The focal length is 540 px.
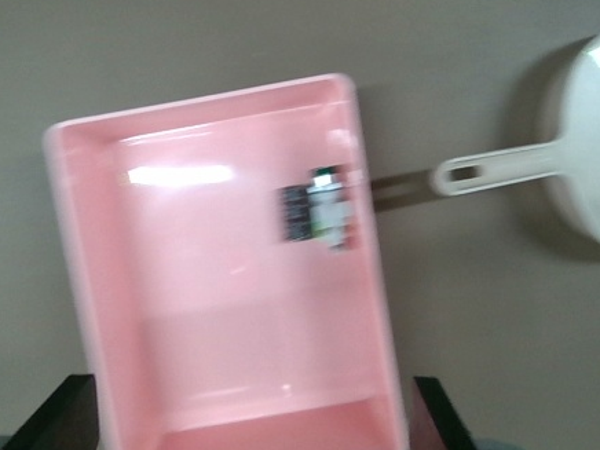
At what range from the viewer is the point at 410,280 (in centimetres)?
53.8

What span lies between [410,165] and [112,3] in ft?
1.085

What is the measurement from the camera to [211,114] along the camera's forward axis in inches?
18.83

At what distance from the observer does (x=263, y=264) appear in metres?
0.530

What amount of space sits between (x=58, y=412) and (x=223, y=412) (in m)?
0.440

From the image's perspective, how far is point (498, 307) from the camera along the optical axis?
0.545 meters

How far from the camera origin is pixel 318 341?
21.21 inches

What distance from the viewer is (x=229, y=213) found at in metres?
0.524

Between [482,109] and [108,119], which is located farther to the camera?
[482,109]

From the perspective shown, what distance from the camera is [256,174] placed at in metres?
0.521

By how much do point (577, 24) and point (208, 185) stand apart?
1.303ft

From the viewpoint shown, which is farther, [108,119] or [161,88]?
[161,88]

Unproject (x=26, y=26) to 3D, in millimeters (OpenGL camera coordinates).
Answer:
(-264, 192, -500)

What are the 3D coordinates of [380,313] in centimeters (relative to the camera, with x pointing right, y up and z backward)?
(6.6, -7.2, -44.3)

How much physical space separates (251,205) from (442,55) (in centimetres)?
23.8

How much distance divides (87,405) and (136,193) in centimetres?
39.6

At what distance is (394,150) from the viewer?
526 mm

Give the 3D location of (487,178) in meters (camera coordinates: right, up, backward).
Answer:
(0.159, 0.040, -0.455)

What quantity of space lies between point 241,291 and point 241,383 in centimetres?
9.4

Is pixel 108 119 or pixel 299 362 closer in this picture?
pixel 108 119

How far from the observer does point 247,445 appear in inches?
19.49
